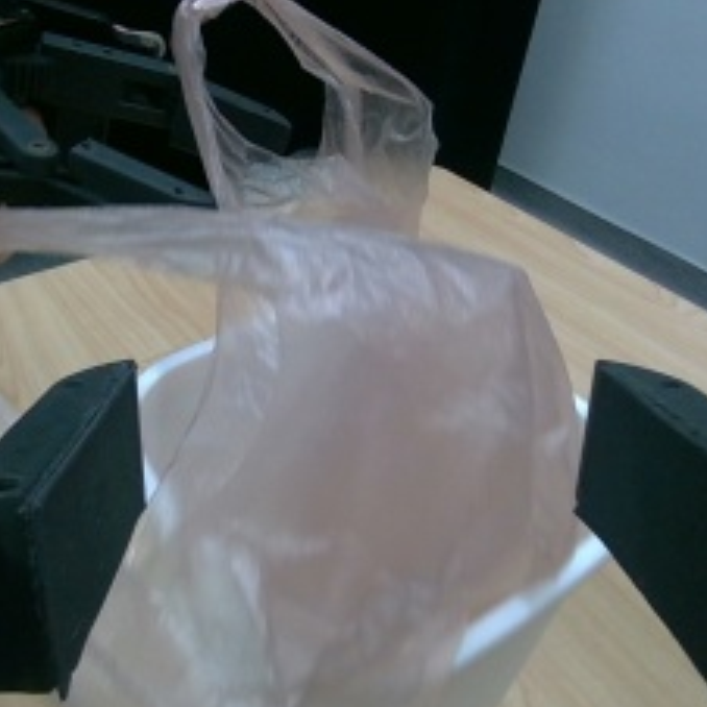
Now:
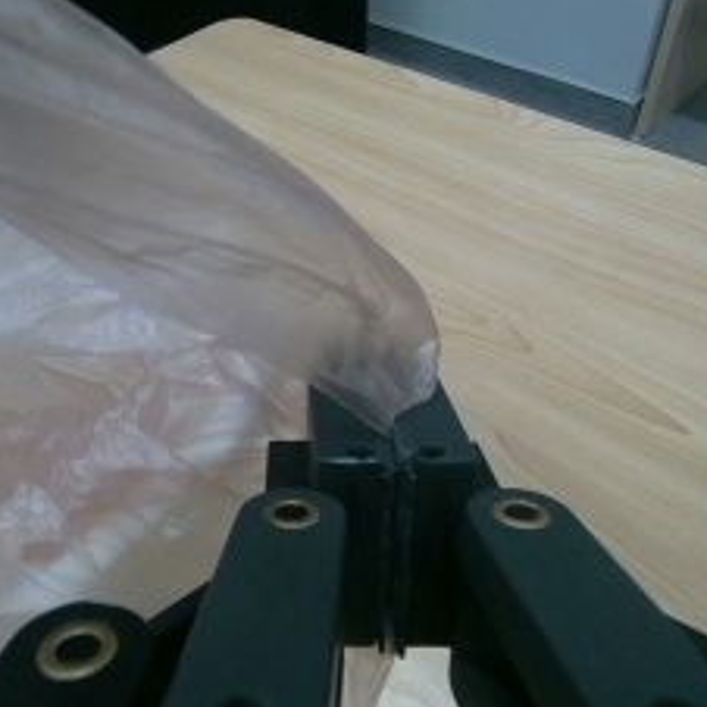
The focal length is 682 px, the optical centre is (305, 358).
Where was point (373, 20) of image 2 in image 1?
[503, 163]
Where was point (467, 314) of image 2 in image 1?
hidden
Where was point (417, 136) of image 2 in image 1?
[588, 303]
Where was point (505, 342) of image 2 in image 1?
hidden
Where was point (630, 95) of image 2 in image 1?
out of view
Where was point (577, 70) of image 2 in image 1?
[691, 248]
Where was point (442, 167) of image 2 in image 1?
[609, 335]
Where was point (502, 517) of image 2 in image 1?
on the gripper
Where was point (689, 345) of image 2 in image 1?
out of view
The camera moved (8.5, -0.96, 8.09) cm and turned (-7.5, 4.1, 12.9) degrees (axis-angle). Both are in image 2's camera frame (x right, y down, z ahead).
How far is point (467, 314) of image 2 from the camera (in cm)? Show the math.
Match in image 1: hidden, so can't triangulate
Depth by eye ≈ 32.8 cm
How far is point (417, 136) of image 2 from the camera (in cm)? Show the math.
Match in image 1: (588, 303)
Lens distortion: small
With the camera's turn undone = (588, 303) rotated by (7.5, -4.1, -12.9) degrees = (510, 158)
Disparity in x = 510 − 417 = 93 px
Pixels from centre = 510 − 305 = 205 px
Depth = (focal length × move right − pixels from centre × move ahead) / disparity = (682 × 8.5 − 205 × 8.09) / 93 = (5797 − 1658.45) / 93 = 4138.55 / 93 = 44.5 cm
